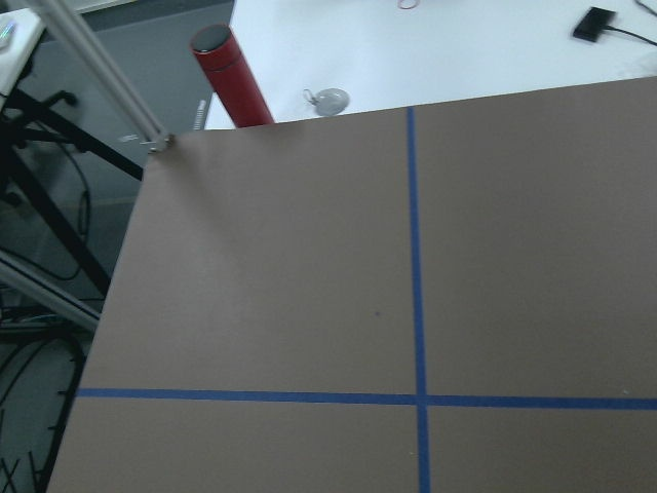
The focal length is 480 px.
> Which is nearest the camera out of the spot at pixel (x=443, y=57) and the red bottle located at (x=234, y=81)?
Closer: the red bottle located at (x=234, y=81)
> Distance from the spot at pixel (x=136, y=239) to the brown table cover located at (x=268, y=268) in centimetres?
Straight line: 20.4 centimetres.
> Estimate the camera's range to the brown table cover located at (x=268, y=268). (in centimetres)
Looks like 57.8 centimetres.
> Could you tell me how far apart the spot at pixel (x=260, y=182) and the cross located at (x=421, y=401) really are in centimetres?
Best guess: 35.3 centimetres.
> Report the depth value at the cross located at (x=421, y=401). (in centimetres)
That's 46.3 centimetres.
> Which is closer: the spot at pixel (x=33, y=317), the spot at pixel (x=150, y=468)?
The spot at pixel (x=150, y=468), I think.
